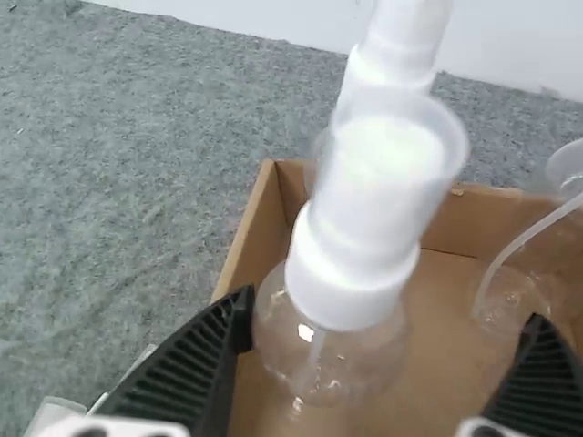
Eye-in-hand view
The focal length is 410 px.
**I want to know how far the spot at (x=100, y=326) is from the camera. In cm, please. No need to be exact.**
The camera is 23 centimeters from the spot at (x=100, y=326).

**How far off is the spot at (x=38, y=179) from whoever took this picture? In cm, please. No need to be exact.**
Looks like 28 centimeters.

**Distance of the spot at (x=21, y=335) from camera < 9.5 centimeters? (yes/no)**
no

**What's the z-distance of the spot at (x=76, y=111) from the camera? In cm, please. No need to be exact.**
I'd estimate 31 centimeters.

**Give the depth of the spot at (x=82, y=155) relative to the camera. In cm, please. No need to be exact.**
The spot at (x=82, y=155) sits about 29 centimeters away.

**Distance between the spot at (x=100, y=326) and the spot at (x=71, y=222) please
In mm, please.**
~75 millimeters

